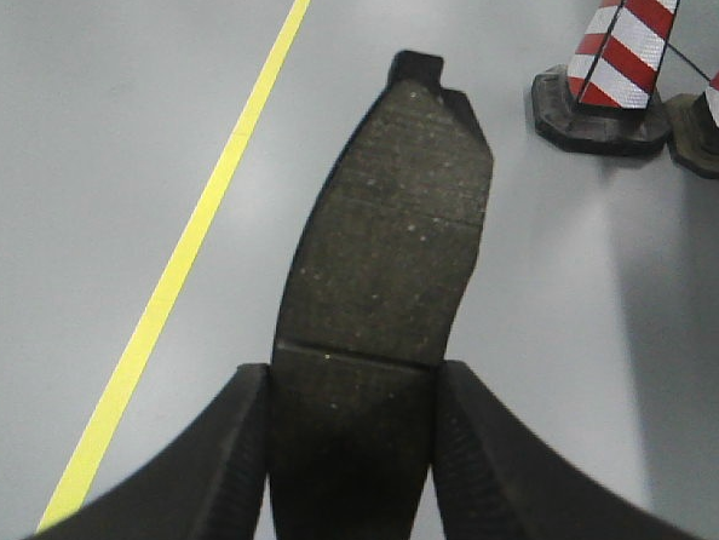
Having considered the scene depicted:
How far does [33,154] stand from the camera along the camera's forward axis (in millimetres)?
1624

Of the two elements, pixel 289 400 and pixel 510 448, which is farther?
pixel 289 400

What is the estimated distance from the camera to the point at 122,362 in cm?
121.5

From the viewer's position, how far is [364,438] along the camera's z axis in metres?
0.13

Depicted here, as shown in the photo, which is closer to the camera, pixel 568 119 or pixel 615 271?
pixel 615 271

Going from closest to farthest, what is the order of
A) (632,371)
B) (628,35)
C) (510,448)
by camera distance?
(510,448), (632,371), (628,35)

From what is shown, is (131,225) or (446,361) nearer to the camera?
(446,361)

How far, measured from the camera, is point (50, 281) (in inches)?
52.75

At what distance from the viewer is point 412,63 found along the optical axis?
0.13 meters

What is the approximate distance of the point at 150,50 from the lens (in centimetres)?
198.1

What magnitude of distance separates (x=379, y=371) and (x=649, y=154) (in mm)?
1809

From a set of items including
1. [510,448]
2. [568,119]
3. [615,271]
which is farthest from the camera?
[568,119]

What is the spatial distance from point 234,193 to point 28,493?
811 mm

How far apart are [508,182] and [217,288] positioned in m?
0.83

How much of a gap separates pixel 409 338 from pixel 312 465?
1.38 inches

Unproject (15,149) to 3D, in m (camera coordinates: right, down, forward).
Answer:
(-0.942, -0.330, 1.633)

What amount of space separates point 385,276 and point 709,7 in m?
2.78

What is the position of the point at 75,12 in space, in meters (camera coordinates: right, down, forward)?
(-1.018, -0.925, 2.134)

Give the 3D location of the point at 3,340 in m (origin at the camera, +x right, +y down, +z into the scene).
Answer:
(-0.734, 0.146, 1.239)

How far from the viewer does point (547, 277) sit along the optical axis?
1.42m

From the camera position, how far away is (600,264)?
57.13 inches

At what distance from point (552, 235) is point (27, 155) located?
4.612ft

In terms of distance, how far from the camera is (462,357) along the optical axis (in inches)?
49.73
